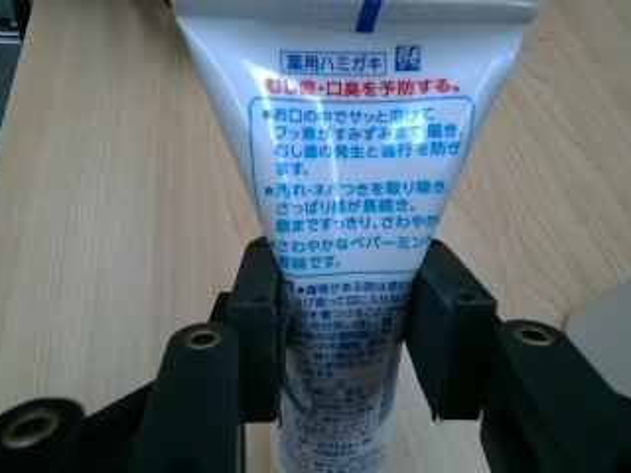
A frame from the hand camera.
The spot at 26,351 closer than the spot at 340,194? Reply YES or NO. NO
Tell me how far into the scene the spot at 73,302 sits, measured from the camera. Use inches. 7.5
Based on this photo, what's the distance between the spot at 73,302 and the spot at 610,292 (inches)? 9.5
Guess how far the spot at 271,332 is from the lens. Use inches. 2.9
Do you think the spot at 342,109 or the spot at 501,304 is closer to the camera? spot at 342,109
Give the depth of the spot at 610,292 relative to the camera. Use inches. 7.6
